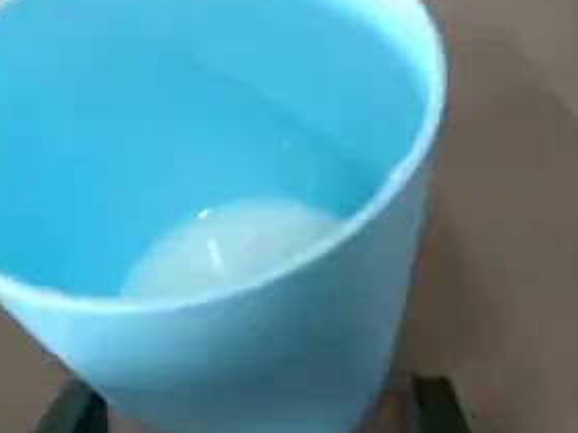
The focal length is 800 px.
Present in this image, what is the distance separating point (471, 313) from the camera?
0.590ft

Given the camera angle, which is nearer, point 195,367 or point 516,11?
point 195,367

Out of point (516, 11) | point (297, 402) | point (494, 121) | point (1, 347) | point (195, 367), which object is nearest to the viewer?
point (195, 367)

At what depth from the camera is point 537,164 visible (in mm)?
202

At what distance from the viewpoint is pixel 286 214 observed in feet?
0.565

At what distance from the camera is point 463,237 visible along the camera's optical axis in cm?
19.2

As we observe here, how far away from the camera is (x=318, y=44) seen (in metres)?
0.134

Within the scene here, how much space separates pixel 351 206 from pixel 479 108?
72 mm

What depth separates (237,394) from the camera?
4.59 inches

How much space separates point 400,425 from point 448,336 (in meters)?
0.022

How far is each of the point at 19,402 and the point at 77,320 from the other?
9.6 centimetres

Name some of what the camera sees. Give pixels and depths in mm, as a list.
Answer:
- stiff-looking cup [245,351]: 104 mm

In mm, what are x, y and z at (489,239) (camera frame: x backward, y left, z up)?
(-190, -48, -5)

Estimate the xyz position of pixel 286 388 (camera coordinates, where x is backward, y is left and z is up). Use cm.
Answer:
(-12.1, 0.0, -2.5)

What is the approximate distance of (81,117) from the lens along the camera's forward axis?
0.145m

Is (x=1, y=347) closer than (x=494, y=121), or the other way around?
(x=1, y=347)

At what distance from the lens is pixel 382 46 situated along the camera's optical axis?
122 millimetres

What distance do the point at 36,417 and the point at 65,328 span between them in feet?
0.290
